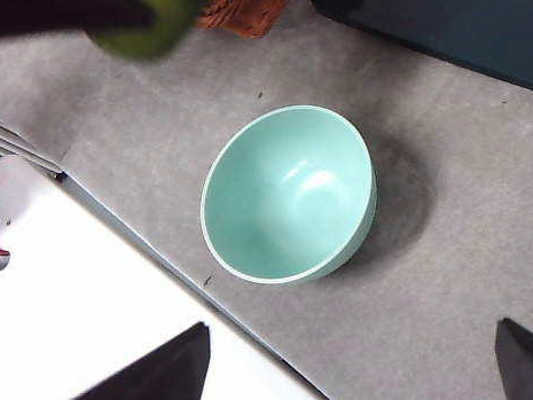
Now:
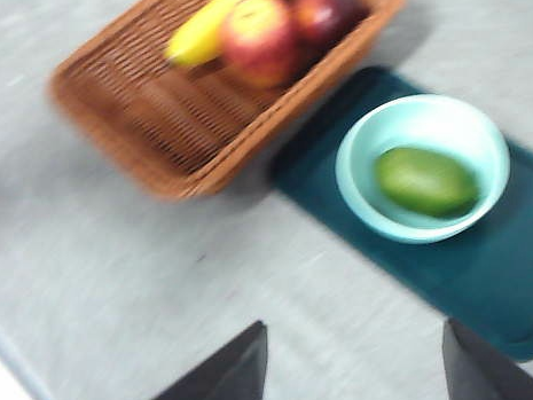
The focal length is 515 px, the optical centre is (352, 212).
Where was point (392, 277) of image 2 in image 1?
[451, 61]
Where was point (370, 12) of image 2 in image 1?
out of view
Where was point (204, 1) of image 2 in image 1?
out of view
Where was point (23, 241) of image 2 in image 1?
[110, 121]
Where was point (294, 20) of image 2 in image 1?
out of view
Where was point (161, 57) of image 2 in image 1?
out of view
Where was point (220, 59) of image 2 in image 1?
out of view
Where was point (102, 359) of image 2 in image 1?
[190, 199]
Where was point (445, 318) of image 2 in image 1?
[514, 83]
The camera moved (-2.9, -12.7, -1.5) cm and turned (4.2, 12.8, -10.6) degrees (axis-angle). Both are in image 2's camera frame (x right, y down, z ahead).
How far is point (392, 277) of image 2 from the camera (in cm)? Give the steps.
Same point in image 1: (451, 61)
Lens distortion: small
With the camera's turn undone = (451, 61) rotated by (-4.2, -12.8, 10.6) degrees = (356, 113)
Disparity in y = 113 - 277 = -164 px
Pixels from centre = 113 - 212 = -99 px
Depth = (focal length · move down - pixels from centre · move ahead) / disparity = (515 · (-12.7) - (-99) · (-1.5)) / (-164) = (-6540.5 - 148.5) / (-164) = -6689 / (-164) = 40.8 cm
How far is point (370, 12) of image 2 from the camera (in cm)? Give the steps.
Same point in image 1: out of view, so can't triangulate
Depth ≈ 47.8 cm
